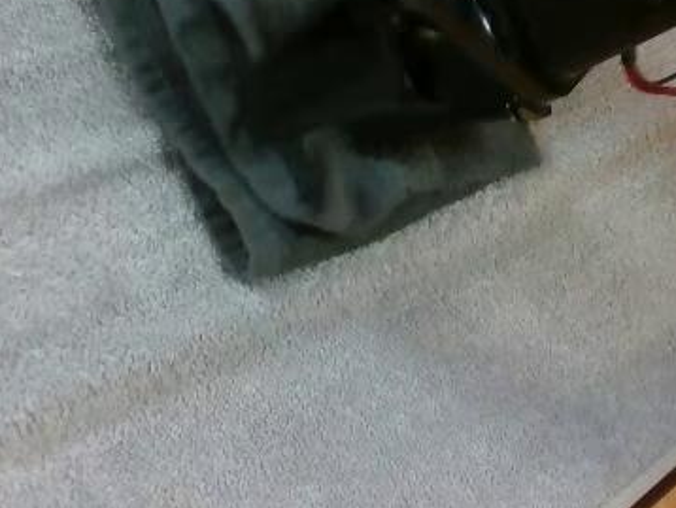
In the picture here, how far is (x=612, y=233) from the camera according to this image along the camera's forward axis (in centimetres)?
49.7

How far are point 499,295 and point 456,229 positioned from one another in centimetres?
3.2

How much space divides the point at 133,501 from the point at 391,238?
13.6cm

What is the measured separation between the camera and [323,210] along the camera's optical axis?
0.42 m

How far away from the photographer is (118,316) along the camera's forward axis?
37.8cm

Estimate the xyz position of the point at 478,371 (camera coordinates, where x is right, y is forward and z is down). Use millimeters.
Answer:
(54, 441, 45)

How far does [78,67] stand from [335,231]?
105 mm

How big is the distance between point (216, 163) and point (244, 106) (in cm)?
2.4

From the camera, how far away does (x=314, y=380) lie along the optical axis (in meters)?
0.41

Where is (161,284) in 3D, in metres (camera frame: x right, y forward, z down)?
(-0.058, 0.388, 0.010)

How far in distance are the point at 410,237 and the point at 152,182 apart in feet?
0.34

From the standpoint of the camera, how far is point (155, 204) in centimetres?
39.4

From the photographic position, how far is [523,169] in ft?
1.57

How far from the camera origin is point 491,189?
46.8cm

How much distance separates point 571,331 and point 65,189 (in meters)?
0.21

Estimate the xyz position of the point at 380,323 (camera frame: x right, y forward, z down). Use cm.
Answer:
(1.6, 42.4, 2.6)

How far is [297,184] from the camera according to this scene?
417mm

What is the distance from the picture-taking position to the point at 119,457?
36.7cm
